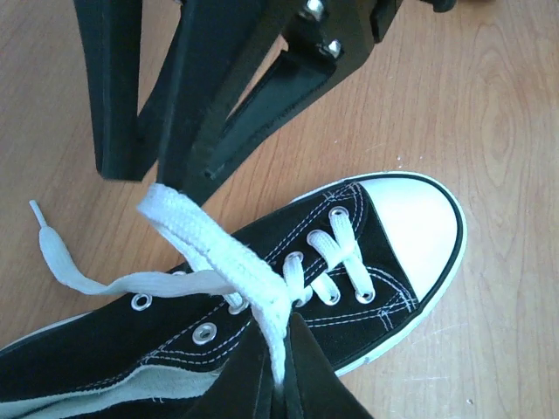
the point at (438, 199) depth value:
18.0 cm
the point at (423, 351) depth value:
19.2 cm
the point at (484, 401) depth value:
18.7 cm
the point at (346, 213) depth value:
17.0 cm
